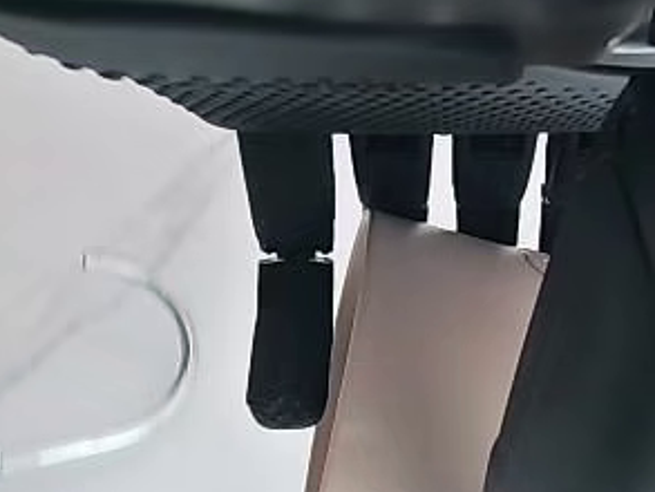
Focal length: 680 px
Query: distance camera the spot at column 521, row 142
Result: 14.1cm
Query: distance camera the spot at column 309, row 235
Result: 15.4cm
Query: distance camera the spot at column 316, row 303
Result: 15.0cm
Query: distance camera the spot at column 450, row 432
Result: 12.9cm
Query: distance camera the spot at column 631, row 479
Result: 6.2cm
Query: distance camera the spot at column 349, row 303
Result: 14.5cm
